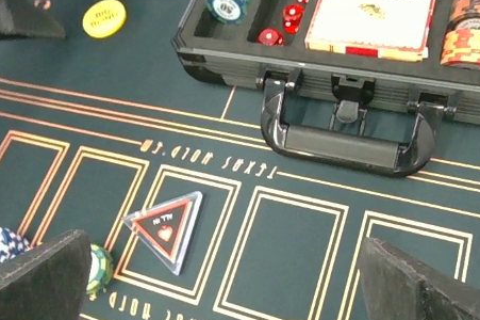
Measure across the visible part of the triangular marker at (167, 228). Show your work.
True size ≈ 6.1 cm
Edge pixels: (149, 247), (201, 195)
Size in pixels = √((201 - 149)² + (247 - 195)²) = 74 px
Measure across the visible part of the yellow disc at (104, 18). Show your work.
True size ≈ 5.2 cm
Edge pixels: (88, 34), (121, 2)
Size in pixels = √((121 - 88)² + (34 - 2)²) = 46 px
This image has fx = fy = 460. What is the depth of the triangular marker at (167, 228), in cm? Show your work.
Depth = focal length · true size / size in pixels = 460 · 6.1 / 74 = 37.9 cm
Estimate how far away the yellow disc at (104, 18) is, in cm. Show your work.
Depth = focal length · true size / size in pixels = 460 · 5.2 / 46 = 52.0 cm
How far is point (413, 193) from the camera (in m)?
0.356
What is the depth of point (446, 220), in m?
0.342
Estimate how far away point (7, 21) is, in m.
0.467
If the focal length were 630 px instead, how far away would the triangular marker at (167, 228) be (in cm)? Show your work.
Depth = focal length · true size / size in pixels = 630 · 6.1 / 74 = 51.9 cm
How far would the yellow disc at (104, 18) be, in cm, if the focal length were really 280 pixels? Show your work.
Depth = focal length · true size / size in pixels = 280 · 5.2 / 46 = 31.7 cm
